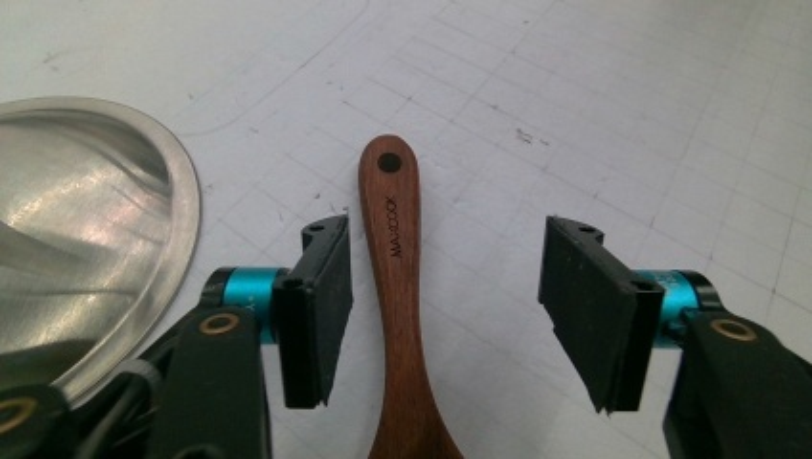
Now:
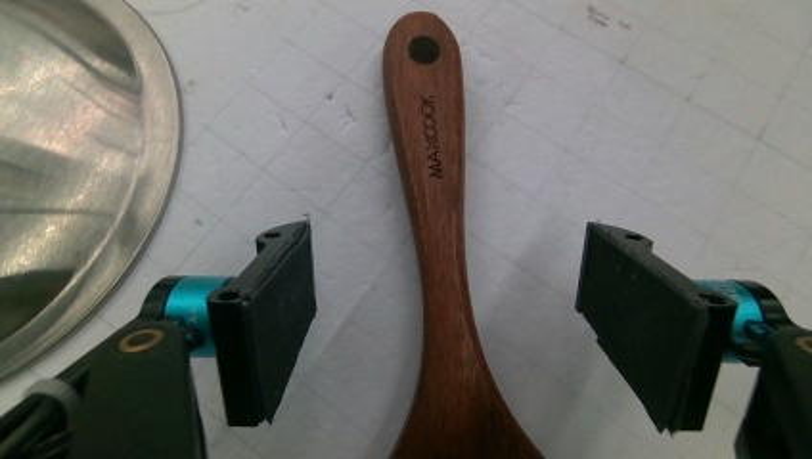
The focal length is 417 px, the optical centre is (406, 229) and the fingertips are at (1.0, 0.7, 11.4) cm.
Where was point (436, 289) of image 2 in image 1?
[395, 343]
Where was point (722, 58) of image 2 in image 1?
[619, 166]
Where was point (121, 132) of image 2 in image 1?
[152, 226]
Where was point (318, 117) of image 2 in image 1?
[308, 212]
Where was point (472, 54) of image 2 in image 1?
[428, 164]
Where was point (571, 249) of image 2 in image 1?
[507, 313]
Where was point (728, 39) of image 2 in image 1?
[623, 152]
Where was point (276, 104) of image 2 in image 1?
[276, 202]
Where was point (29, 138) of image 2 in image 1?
[80, 230]
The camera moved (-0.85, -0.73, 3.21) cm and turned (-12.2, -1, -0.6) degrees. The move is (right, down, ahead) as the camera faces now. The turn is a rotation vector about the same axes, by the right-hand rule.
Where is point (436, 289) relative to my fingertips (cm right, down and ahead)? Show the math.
Same point in image 1: (395, 343)
Lens distortion: small
With the camera's turn undone = (395, 343) rotated by (12.2, 1, 0.6) degrees = (402, 251)
Parallax in y = 251 - 289 = -38 px
Pixels from centre = 251 - 229 = 22 px
Depth = (focal length * move down - pixels from centre * move ahead) / parallax = (417 * (-0.73) - 22 * 3.21) / (-38) = (-304.41 - 70.62) / (-38) = -375.03 / (-38) = 9.9 cm
Right of the camera = (x - centre x) * depth / focal length = (436 - 406) * 9.9 / 417 = 0.7 cm
Down from the camera = (y - centre y) * depth / focal length = (289 - 229) * 9.9 / 417 = 1.4 cm
Offset = (right, down, depth) - fingertips = (0.7, 1.4, 9.9) - (1.0, 0.7, 11.4) = (-0.3, 0.7, -1.5) cm
Would the fingertips close on that exact spot? yes
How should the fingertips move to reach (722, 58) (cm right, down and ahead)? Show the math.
Same point in image 1: (619, 166)
Lens distortion: small
With the camera's turn undone = (619, 166) rotated by (12.2, 1, 0.6) degrees = (642, 72)
Parallax in x = 642 - 722 = -80 px
Pixels from centre = 642 - 406 = 236 px
Depth = (focal length * move right - pixels from centre * move ahead) / parallax = (417 * (-0.85) - 236 * 3.21) / (-80) = (-354.45 - 757.56) / (-80) = -1112.01 / (-80) = 13.9 cm
Right of the camera ≈ 10.7 cm
Down from the camera ≈ -5.8 cm
Offset = (right, down, depth) - fingertips = (10.7, -5.8, 13.9) - (1.0, 0.7, 11.4) = (9.7, -6.5, 2.5) cm
Would the fingertips close on that exact spot? no
